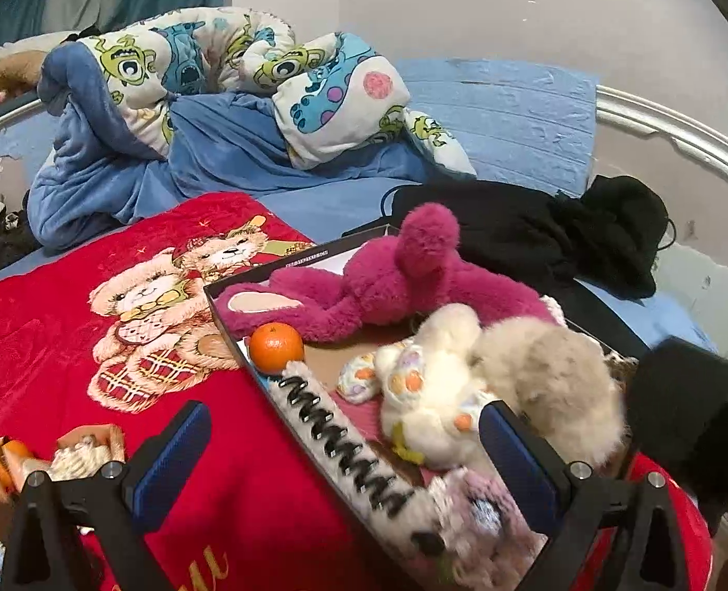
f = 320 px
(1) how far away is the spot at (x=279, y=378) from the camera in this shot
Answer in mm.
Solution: Estimated at 177mm.
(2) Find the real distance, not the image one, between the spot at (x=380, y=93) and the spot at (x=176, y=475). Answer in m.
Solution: It comes to 0.841m.
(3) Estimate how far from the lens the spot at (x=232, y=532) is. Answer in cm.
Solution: Estimated at 12.2cm.
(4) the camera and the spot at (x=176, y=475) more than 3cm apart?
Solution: yes
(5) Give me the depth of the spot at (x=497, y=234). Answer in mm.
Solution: Somewhere near 326mm.
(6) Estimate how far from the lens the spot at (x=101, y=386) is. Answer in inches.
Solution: Approximately 7.5in.
